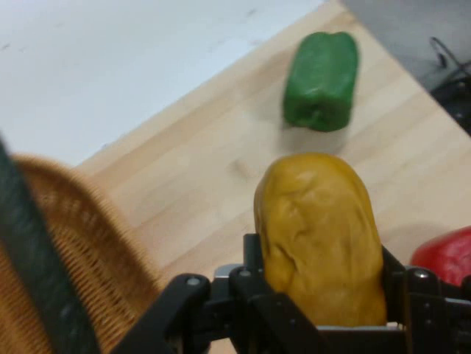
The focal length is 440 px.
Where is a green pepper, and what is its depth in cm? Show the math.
Position in the image: (321, 80)
Edge pixels: (312, 130), (329, 33)
Size in pixels = √((329 - 312)² + (130 - 33)²) = 98 px
Actual size ≈ 8.7 cm
Depth = focal length × actual size / size in pixels = 440 × 8.7 / 98 = 39.1 cm
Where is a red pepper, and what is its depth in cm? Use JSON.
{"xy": [445, 254], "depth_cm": 33.3}
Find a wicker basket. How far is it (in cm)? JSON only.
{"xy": [81, 243], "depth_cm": 41.3}
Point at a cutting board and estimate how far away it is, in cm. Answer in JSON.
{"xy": [199, 169], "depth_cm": 44.4}
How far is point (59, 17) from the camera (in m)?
0.533
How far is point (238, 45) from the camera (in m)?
0.487
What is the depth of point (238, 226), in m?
0.420
